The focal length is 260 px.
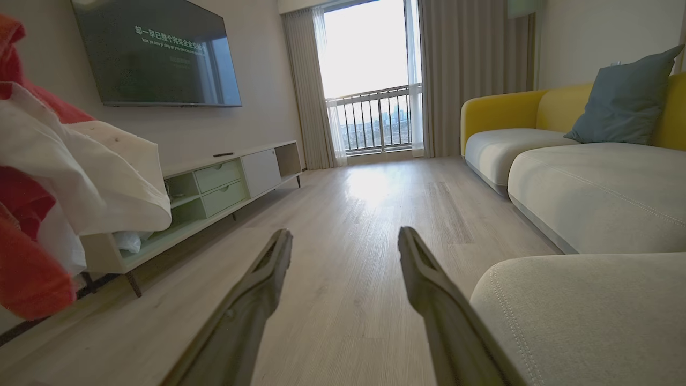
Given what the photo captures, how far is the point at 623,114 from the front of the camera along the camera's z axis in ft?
3.881

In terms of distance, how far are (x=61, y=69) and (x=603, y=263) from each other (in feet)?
6.454

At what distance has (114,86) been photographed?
1323 mm

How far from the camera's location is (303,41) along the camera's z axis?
135.33 inches

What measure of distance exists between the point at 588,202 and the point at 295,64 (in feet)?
11.586

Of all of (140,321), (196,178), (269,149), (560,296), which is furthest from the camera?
(269,149)

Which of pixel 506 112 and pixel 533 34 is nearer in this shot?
pixel 506 112

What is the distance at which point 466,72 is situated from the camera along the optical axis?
3.248 m

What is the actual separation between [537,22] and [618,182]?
10.376ft

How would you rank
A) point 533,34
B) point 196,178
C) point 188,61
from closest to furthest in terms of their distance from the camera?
point 196,178, point 188,61, point 533,34

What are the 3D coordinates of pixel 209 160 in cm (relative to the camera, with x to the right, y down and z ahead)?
(-81.1, -20.7, 162.7)

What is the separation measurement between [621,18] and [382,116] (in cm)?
245.7

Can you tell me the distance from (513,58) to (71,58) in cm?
396.1

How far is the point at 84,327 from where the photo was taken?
3.356ft

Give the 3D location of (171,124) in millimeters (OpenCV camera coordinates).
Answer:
(-1128, -465, 1738)

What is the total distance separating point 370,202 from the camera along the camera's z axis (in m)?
2.019

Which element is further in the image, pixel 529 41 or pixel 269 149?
pixel 529 41

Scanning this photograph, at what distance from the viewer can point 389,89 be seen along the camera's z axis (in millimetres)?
3599

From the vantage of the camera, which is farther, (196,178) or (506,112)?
(506,112)

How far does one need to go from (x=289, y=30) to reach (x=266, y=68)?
0.879m

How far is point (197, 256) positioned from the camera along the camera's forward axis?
60.01 inches

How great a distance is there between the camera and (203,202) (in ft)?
5.017

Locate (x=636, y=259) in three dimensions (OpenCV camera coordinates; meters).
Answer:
(0.451, 0.099, 0.388)
